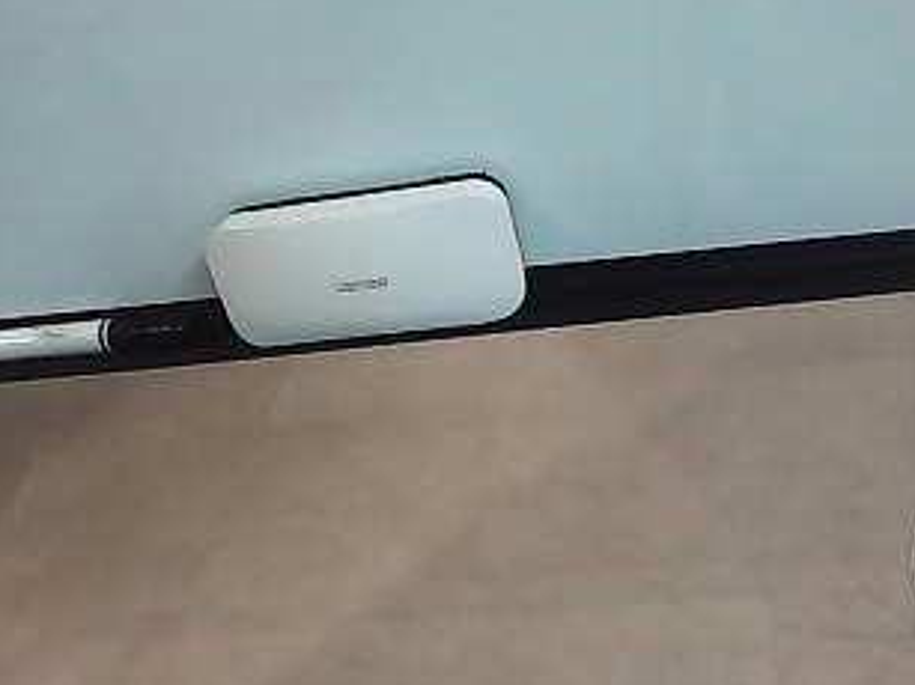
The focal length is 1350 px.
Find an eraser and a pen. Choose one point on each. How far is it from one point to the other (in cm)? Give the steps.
Eraser: pixel (371, 263), depth ≈ 54.7 cm
Pen: pixel (13, 343), depth ≈ 60.7 cm
Offset in the image plane ≈ 17.0 cm
Depth offset = 60.7 − 54.7 = 6.0 cm
Total distance = √(offset in the image plane² + depth offset²) = √(17.0² + 6.0²) = 18.0 cm
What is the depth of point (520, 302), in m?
0.558
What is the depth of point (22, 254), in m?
0.601
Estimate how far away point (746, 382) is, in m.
1.610
